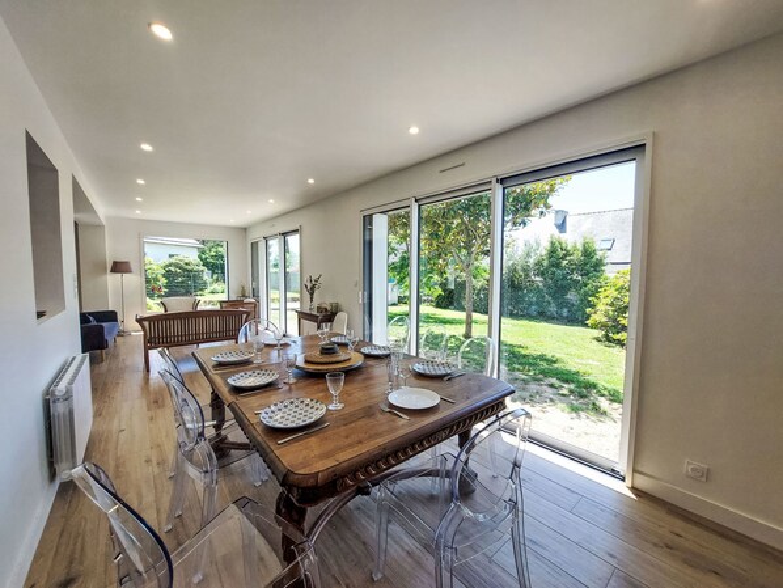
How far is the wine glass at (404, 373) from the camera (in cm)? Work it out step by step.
Opposite edges: (403, 362), (404, 386)
Actual size: about 15.0 cm
Apparent size = sqrt((404 - 403)^2 + (386 - 362)^2) = 24 px
Focal length: about 320 px
Distance = focal length * actual size / apparent size = 320 * 15.0 / 24 = 200.0 cm
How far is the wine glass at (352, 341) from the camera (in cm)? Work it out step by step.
Opposite edges: (351, 329), (354, 351)
Actual size: about 17.5 cm
Apparent size = sqrt((354 - 351)^2 + (351 - 329)^2) = 22 px
Distance = focal length * actual size / apparent size = 320 * 17.5 / 22 = 254.5 cm
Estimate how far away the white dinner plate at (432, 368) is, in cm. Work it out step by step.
Opposite edges: (411, 367), (454, 371)
Actual size: about 27.0 cm
Apparent size = sqrt((454 - 411)^2 + (371 - 367)^2) = 43 px
Distance = focal length * actual size / apparent size = 320 * 27.0 / 43 = 200.9 cm
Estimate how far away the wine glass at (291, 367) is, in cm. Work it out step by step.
Opposite edges: (290, 354), (290, 384)
Actual size: about 18.2 cm
Apparent size = 384 - 354 = 30 px
Distance = focal length * actual size / apparent size = 320 * 18.2 / 30 = 194.1 cm
